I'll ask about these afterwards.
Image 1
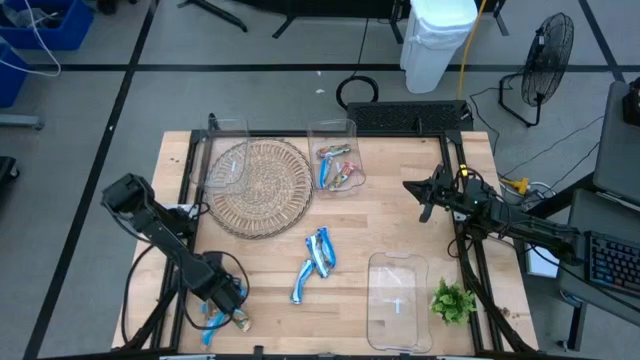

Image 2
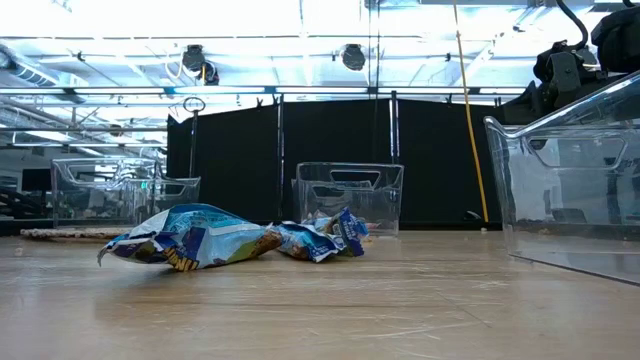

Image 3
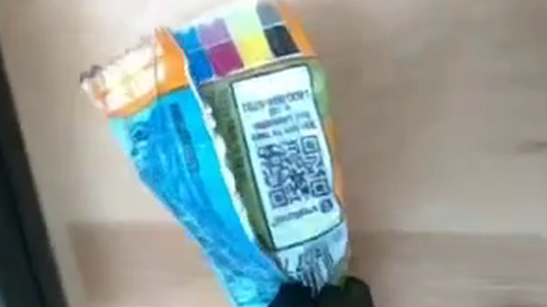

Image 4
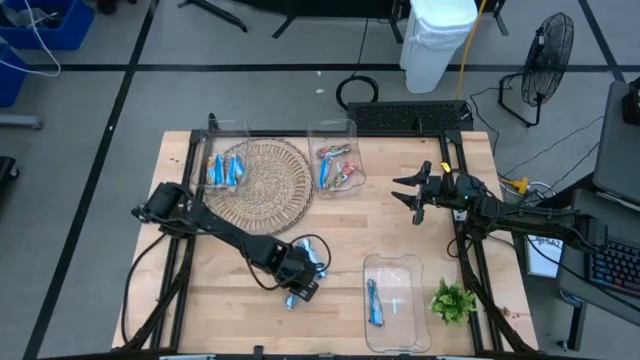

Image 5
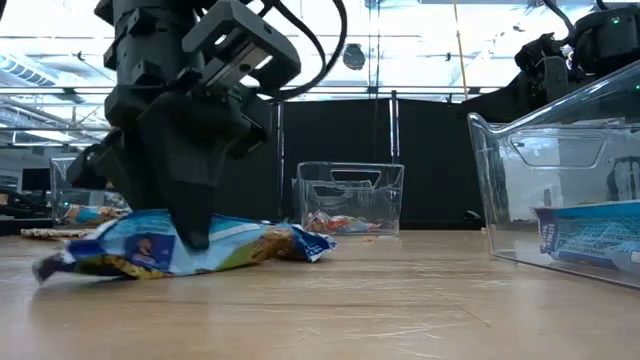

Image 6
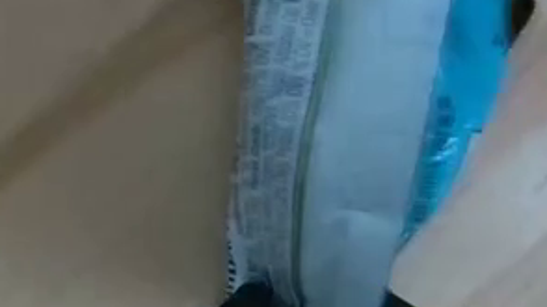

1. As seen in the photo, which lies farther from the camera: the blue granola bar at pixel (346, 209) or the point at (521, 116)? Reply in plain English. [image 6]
The point at (521, 116) is farther.
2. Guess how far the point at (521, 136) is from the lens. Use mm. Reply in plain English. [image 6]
139 mm.
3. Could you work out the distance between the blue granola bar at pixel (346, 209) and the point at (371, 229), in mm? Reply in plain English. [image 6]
roughly 4 mm
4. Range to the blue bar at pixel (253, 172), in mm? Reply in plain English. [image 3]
It's 94 mm away.
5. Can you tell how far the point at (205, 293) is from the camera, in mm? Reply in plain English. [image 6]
Looks like 115 mm.
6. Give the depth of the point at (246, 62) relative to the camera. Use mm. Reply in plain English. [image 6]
Somewhere near 91 mm.
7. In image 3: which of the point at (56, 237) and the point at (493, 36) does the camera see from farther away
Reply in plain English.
That would be the point at (56, 237).
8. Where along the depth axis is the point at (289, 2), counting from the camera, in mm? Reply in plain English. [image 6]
87 mm from the camera.
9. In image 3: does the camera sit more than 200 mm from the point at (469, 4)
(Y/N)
N.
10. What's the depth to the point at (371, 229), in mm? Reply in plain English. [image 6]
Estimated at 83 mm.
